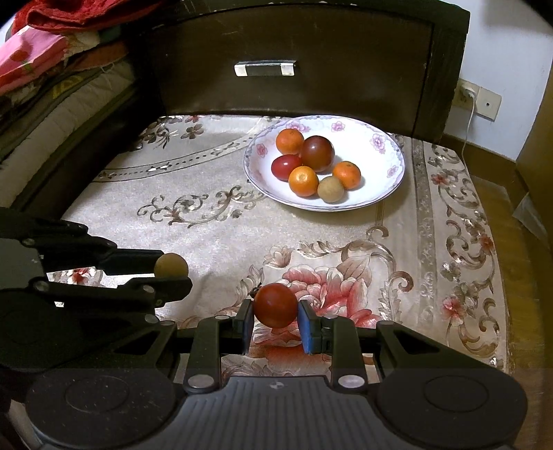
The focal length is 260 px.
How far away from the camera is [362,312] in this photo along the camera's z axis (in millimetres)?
194

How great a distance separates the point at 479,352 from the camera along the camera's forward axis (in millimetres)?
153

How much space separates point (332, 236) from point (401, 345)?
17.8cm

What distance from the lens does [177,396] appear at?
0.048m

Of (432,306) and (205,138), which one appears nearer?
(432,306)

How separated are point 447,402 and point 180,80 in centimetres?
50.1

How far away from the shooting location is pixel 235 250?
243 mm

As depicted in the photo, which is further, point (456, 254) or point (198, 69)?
point (198, 69)

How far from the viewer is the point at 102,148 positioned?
13.86 inches

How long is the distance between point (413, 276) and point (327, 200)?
0.363 feet

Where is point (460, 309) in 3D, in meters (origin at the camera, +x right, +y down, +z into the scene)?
(0.159, 0.057, 0.179)

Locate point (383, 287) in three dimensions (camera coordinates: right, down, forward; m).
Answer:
(0.088, 0.037, 0.204)

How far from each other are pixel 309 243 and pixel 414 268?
4.02 inches

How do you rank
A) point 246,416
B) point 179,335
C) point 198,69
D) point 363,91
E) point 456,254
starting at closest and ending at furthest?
1. point 246,416
2. point 179,335
3. point 456,254
4. point 363,91
5. point 198,69

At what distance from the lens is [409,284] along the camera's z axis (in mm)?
202

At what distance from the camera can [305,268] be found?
8.82 inches

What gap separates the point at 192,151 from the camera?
35.2cm
